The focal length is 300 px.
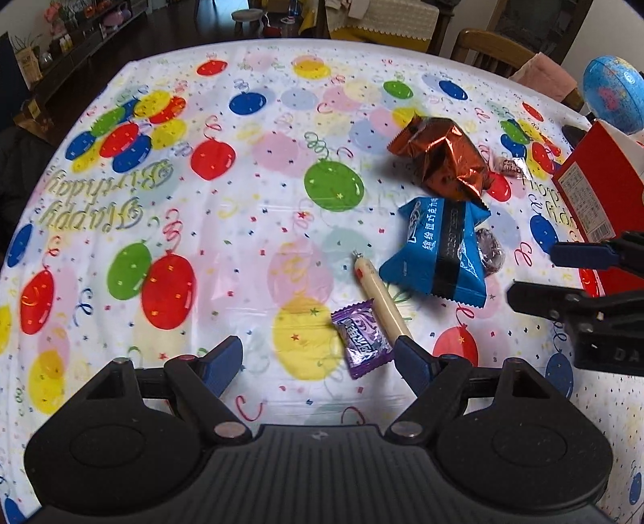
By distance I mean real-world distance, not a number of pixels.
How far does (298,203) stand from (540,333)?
0.720 ft

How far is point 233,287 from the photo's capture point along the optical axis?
0.18 m

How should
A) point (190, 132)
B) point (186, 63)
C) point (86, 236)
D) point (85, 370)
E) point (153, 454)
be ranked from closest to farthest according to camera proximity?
point (153, 454) < point (85, 370) < point (86, 236) < point (190, 132) < point (186, 63)

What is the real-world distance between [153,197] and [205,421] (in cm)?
20.3

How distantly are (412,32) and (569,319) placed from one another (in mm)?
2003

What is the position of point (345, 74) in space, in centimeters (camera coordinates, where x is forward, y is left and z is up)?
(31.7, -3.3, 24.1)

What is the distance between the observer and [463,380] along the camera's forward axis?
81 mm

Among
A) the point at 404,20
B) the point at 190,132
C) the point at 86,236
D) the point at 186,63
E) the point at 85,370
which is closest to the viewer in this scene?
the point at 85,370

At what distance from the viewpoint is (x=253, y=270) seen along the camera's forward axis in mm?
191

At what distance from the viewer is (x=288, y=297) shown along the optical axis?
0.19 m

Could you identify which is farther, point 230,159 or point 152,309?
point 230,159

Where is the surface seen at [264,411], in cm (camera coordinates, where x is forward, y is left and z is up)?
(15.4, 3.0, -8.0)

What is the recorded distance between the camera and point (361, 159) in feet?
0.81

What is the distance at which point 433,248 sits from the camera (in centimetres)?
16.8

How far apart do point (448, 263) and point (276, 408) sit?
0.13m

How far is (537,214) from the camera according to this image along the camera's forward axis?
247 millimetres

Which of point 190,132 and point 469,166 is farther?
point 190,132

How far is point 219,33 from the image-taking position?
191.9cm

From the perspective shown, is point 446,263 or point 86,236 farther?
point 86,236

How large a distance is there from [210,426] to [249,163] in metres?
0.21

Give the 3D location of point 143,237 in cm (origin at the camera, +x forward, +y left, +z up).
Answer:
(19.3, 12.8, 2.3)

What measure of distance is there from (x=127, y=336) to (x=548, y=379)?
0.31m

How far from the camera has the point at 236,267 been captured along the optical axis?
191 millimetres
